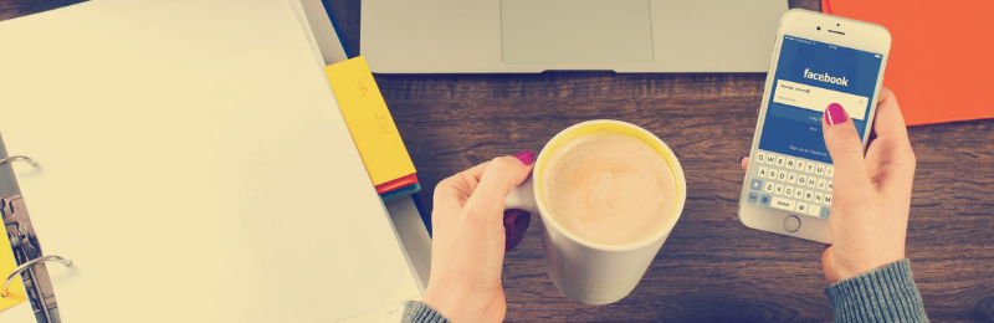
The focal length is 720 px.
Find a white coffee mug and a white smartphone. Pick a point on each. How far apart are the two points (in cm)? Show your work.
White coffee mug: pixel (585, 255), depth ≈ 34.6 cm
White smartphone: pixel (798, 116), depth ≈ 46.4 cm
Offset across the image ≈ 16.8 cm
Depth offset = 46.4 - 34.6 = 11.8 cm
Straight-line distance = √(offset across the image² + depth offset²) = √(16.8² + 11.8²) = 20.5 cm
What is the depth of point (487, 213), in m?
0.383
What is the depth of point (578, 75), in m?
0.511
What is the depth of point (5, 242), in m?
0.434
